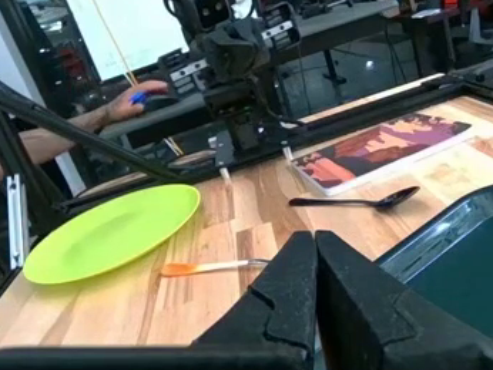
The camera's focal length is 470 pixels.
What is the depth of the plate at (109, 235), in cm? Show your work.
Physical size ≈ 24.7 cm
Edges: (24, 274), (198, 195)
Size in the image = √((198 - 24)² + (274 - 195)²) = 191 px
Depth = focal length · physical size / size in the image = 470 · 24.7 / 191 = 60.8 cm
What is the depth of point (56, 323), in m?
0.489
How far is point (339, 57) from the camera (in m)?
3.451
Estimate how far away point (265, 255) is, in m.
0.492
